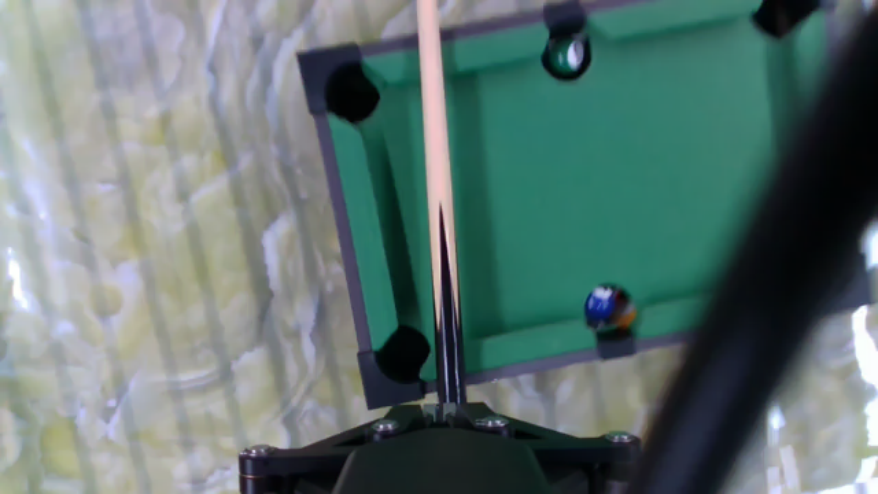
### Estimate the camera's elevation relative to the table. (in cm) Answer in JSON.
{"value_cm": 48.4}

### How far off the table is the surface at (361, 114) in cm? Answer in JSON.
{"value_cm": 4.9}

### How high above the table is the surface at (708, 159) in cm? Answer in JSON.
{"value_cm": 5.6}

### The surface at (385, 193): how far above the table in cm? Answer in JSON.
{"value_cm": 5.7}

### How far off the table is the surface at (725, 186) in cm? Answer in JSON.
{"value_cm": 5.6}

